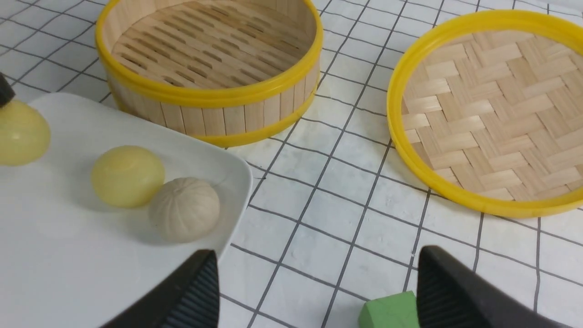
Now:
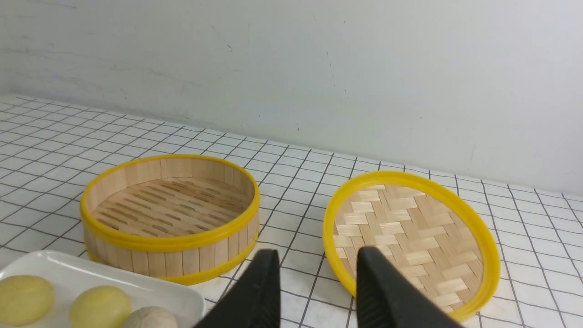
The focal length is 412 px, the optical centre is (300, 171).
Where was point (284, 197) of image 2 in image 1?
[352, 35]
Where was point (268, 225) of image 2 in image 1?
[329, 73]
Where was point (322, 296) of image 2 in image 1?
[395, 172]
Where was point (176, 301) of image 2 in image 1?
[217, 168]
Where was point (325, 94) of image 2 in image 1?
out of view
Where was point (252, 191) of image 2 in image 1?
[312, 26]
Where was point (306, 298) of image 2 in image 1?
[374, 174]
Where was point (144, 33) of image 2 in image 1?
out of view
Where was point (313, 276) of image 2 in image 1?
[384, 146]
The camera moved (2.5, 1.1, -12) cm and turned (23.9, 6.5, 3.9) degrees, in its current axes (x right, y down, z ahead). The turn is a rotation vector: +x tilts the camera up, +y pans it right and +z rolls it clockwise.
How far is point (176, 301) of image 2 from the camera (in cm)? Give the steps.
In image 1: (217, 168)
Lens distortion: small
Without the rotation = (217, 168) rotated by (-23.9, -6.5, -3.9) degrees = (162, 362)
Shift in y = 362 - 301 = 61 px
Pixels from centre = 362 - 171 = 191 px
Depth = (focal length · move down - pixels from centre · move ahead) / shift = (412 · 1.1 - 191 · (-12)) / 61 = (453.2 - (-2292)) / 61 = 2745.2 / 61 = 45.0 cm
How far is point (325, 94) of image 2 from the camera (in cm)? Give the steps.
In image 1: out of view, so can't triangulate
Depth by eye ≈ 81.4 cm
